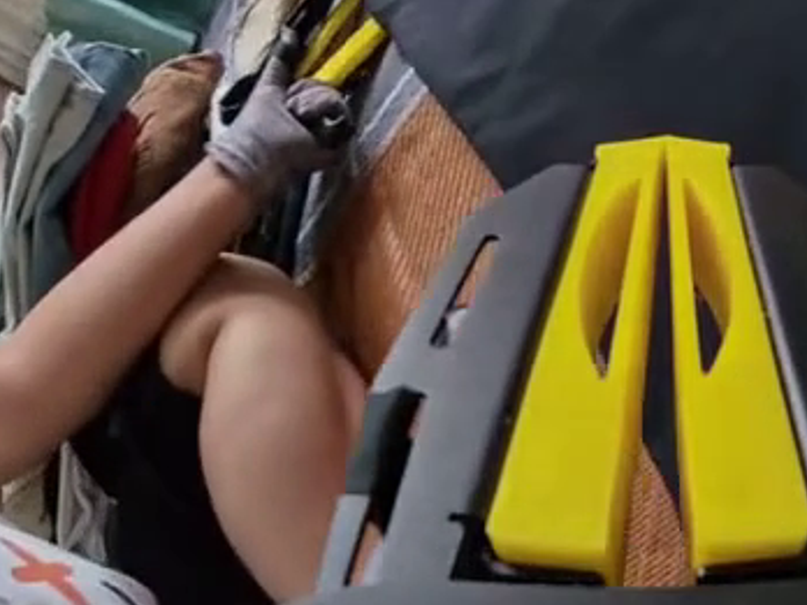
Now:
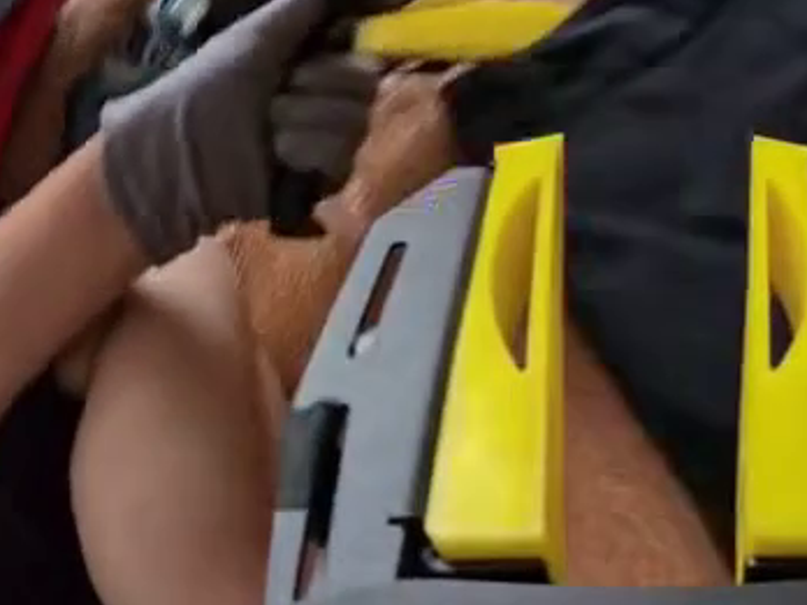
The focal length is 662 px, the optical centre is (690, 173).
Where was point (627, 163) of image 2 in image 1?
[538, 142]
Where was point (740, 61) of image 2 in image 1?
[603, 46]
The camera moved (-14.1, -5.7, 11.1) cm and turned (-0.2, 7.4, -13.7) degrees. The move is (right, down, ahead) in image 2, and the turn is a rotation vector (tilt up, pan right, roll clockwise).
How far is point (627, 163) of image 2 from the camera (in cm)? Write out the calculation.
Match in image 1: (538, 142)
Lens distortion: small
Without the rotation = (538, 142) rotated by (0.2, -7.4, 13.7) degrees = (458, 92)
Shift in x = 458 - 627 = -169 px
Pixels from centre = 458 - 690 = -232 px
Depth = (focal length * move right - pixels from centre * move ahead) / shift = (662 * (-14.1) - (-232) * 11.1) / (-169) = (-9334.2 - (-2575.2)) / (-169) = -6759 / (-169) = 40.0 cm
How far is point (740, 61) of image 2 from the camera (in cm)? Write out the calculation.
Match in image 1: (603, 46)
Lens distortion: small
Without the rotation = (603, 46) rotated by (0.2, -7.4, 13.7) degrees = (549, 13)
Shift in x = 549 - 740 = -191 px
Pixels from centre = 549 - 690 = -141 px
Depth = (focal length * move right - pixels from centre * move ahead) / shift = (662 * (-14.1) - (-141) * 11.1) / (-191) = (-9334.2 - (-1565.1)) / (-191) = -7769.1 / (-191) = 40.7 cm
